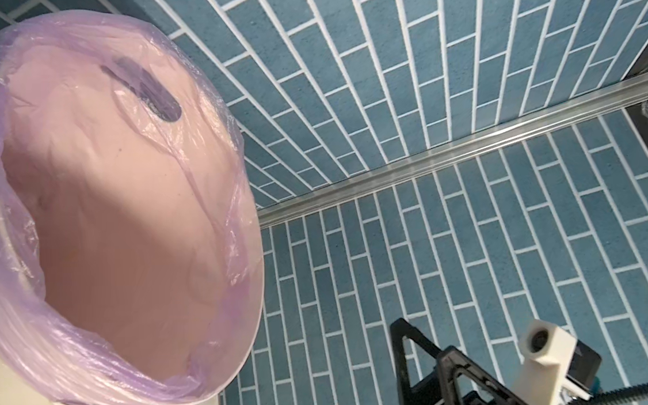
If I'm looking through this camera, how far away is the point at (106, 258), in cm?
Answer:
41.8 centimetres.
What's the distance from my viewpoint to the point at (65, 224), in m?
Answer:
0.420 metres.
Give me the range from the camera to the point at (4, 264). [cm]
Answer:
15.8 centimetres.
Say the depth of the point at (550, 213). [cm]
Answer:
70.0 centimetres.
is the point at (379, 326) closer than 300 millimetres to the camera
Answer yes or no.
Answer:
No.
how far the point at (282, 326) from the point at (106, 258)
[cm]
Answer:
46.1 centimetres.
